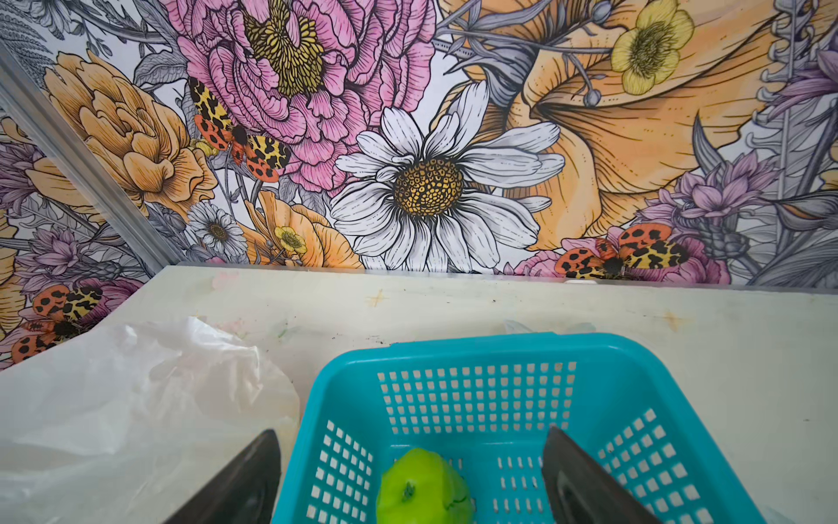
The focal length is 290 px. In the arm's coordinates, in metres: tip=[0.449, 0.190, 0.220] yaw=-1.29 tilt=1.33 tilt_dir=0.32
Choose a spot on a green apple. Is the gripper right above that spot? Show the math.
Green apple: pixel (421, 487)
Spot straight below the gripper: below the picture
Gap right in the picture ≈ -0.016 m
Gap up in the picture ≈ 0.028 m
Picture right, in the arm's axes = (cos(yaw), sin(yaw)) = (cos(-1.29), sin(-1.29)) = (0.277, -0.961)
Picture up, in the arm's axes = (-sin(yaw), cos(yaw)) = (0.961, 0.277)
Move = gap right * picture right + gap up * picture up = -0.016 * (0.277, -0.961) + 0.028 * (0.961, 0.277) = (0.022, 0.023) m
Goal = tip + move = (0.449, 0.190) + (0.022, 0.023) = (0.471, 0.213) m
Distance to move = sqrt(0.022^2 + 0.023^2) = 0.032 m
Lined up (within 0.02 m)? 0.032 >= 0.02, so no
